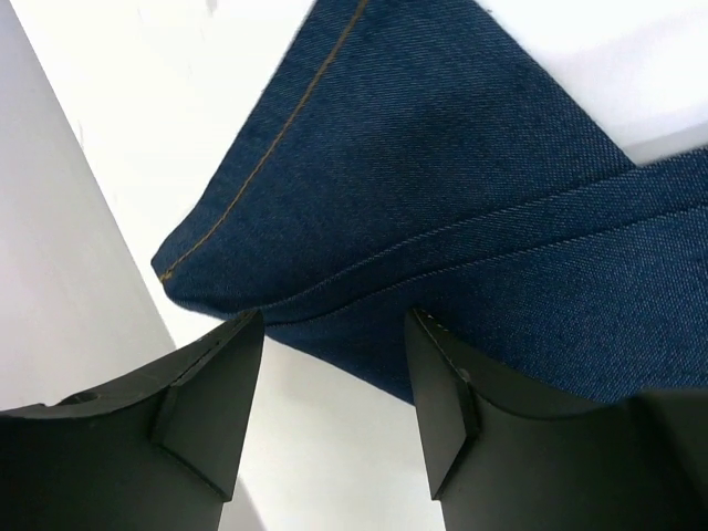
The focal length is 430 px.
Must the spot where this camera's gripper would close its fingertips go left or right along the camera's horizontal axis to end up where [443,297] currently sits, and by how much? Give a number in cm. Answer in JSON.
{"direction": "right", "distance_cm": 3.7}

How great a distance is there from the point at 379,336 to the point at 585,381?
68 mm

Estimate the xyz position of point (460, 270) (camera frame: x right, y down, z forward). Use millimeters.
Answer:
(37, 0, 138)

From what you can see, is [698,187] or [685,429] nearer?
[685,429]

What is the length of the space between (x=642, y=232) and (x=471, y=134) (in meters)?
0.052

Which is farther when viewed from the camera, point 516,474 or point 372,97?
point 372,97

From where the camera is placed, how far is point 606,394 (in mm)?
127

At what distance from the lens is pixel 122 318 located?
0.941 feet

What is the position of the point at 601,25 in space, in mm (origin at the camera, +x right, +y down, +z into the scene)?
(62, -59, 103)

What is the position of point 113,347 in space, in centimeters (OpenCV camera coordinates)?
(-15.1, 5.0, 27.8)

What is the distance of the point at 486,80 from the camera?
0.117 m

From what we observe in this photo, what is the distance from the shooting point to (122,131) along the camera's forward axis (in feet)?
0.677

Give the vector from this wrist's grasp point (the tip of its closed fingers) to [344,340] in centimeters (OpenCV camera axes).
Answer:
(0.4, 1.0, 2.0)

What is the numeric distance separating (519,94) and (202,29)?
4.74 inches

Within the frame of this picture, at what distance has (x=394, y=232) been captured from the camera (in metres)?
0.144

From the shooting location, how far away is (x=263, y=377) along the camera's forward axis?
0.215 meters

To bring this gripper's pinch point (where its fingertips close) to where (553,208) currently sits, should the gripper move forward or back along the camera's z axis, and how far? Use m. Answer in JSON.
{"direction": "back", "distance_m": 0.031}

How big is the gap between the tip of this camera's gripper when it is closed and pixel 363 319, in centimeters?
1.6

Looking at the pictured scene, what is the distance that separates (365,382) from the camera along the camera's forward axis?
179 millimetres

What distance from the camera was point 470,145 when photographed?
12.4 centimetres

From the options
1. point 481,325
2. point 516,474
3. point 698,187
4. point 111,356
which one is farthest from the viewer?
point 111,356

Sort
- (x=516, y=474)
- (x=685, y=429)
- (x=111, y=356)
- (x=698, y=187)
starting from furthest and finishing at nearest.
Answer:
(x=111, y=356) → (x=698, y=187) → (x=516, y=474) → (x=685, y=429)

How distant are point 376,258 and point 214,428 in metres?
0.077

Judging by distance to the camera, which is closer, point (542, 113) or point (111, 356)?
point (542, 113)

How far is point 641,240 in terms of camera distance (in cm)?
11.1

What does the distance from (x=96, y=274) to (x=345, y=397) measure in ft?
0.631

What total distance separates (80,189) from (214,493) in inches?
10.03
